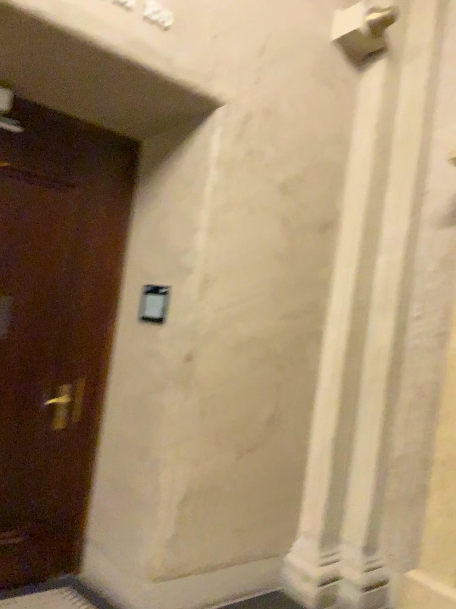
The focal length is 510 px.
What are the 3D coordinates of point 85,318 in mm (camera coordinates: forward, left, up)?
(2895, 815, -91)

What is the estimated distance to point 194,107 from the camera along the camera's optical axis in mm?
2668

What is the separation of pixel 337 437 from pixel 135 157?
83.0 inches

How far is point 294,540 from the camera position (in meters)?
3.14

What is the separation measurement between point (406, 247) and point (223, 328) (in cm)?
131

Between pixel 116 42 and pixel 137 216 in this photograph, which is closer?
pixel 116 42

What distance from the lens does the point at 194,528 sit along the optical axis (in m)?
2.73

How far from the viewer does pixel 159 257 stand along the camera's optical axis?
2814 mm

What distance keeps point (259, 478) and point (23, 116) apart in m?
2.36

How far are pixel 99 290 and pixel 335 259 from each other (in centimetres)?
144

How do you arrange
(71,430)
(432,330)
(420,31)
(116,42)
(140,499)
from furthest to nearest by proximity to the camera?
(420,31)
(432,330)
(71,430)
(140,499)
(116,42)

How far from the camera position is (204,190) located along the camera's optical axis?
8.74ft

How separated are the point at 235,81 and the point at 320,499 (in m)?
2.48

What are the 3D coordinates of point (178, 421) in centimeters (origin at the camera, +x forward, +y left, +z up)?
(262, 26, -61)

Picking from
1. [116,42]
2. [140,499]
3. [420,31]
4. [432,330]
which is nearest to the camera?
[116,42]

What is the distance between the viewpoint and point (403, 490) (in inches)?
121

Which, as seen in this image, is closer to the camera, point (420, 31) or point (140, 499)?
point (140, 499)

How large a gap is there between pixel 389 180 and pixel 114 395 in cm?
216

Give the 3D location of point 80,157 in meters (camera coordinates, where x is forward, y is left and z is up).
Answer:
(2.80, 0.81, 0.80)

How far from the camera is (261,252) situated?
9.55 feet

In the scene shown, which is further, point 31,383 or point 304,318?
point 304,318

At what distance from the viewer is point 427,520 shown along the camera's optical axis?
9.00 feet

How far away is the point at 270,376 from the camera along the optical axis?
9.88 ft
